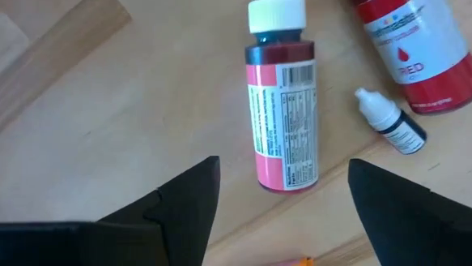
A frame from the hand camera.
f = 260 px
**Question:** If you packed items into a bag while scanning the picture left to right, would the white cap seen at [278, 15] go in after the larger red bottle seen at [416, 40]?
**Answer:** no

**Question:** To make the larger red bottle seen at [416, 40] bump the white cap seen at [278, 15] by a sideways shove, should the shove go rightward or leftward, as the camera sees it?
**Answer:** leftward

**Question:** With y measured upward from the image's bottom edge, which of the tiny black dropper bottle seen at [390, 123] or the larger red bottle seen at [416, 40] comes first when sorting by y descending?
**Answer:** the larger red bottle

